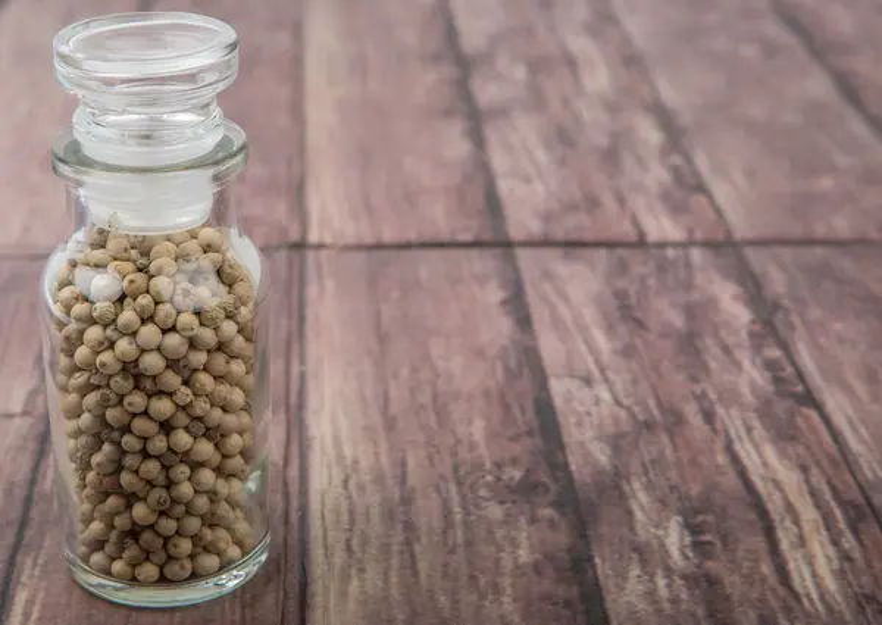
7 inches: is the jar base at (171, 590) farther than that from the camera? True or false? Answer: True.
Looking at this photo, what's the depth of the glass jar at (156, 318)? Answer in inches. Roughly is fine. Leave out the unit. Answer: 15
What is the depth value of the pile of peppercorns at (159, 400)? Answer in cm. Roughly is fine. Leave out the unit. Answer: 38
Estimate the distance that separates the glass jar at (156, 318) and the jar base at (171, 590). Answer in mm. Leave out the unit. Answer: 55
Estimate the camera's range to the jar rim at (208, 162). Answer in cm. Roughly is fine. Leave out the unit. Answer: 38
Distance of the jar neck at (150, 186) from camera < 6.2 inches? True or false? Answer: False.
